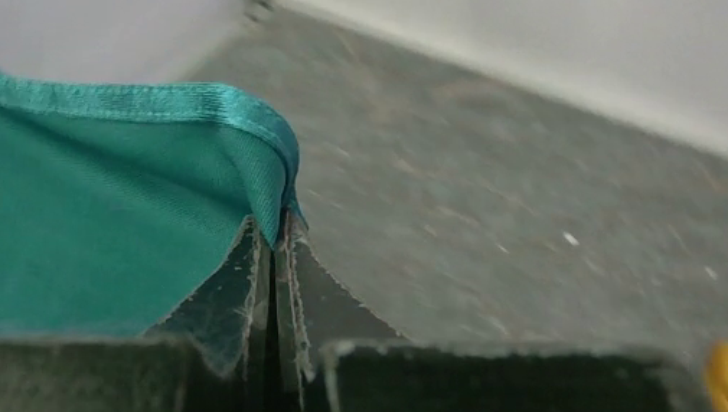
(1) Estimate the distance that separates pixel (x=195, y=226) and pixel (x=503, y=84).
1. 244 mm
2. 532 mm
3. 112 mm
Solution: 2.
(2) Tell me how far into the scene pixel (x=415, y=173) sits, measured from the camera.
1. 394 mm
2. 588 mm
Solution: 2.
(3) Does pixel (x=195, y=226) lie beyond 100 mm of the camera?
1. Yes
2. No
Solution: 1.
